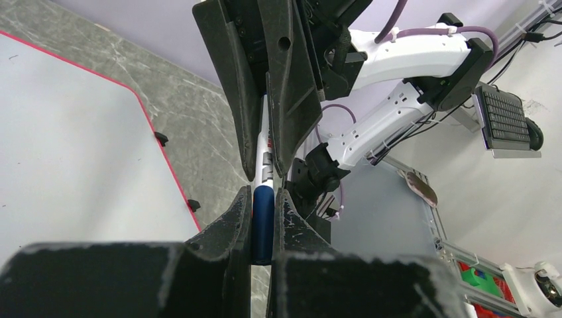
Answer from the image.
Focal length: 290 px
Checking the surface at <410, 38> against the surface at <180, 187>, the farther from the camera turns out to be the surface at <180, 187>.
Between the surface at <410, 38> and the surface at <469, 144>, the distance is 96.7 centimeters.
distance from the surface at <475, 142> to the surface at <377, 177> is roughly 52.7 centimeters
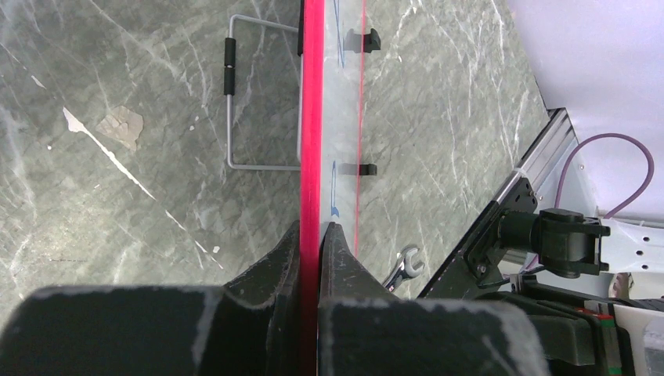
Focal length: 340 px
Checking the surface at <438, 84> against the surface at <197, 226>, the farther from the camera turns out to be the surface at <438, 84>.
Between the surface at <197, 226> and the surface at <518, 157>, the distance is 54.3 centimeters.
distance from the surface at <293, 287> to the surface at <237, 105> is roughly 29.7 centimeters
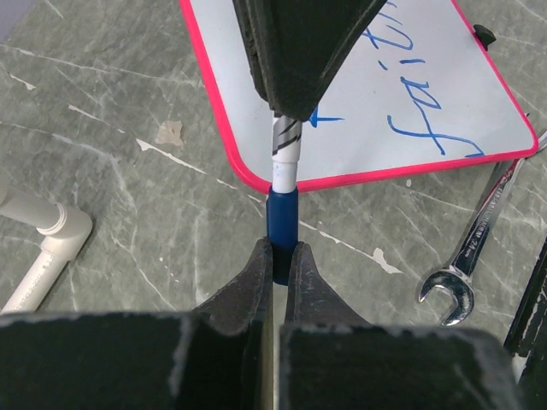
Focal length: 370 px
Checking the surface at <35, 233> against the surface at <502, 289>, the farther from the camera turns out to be the surface at <35, 233>.
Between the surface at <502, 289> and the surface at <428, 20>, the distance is 26.2 centimeters.
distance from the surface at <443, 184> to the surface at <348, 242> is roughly 11.0 centimeters
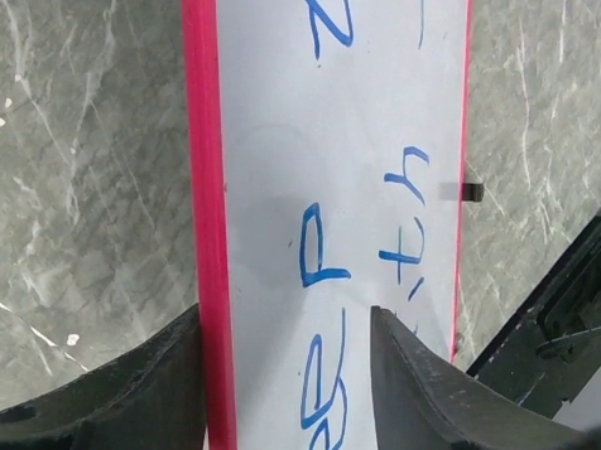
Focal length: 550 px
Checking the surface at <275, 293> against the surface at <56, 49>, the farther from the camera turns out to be the surface at <56, 49>.
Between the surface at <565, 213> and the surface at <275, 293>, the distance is 40.2 centimeters.
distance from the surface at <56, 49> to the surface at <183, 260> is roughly 13.1 centimeters
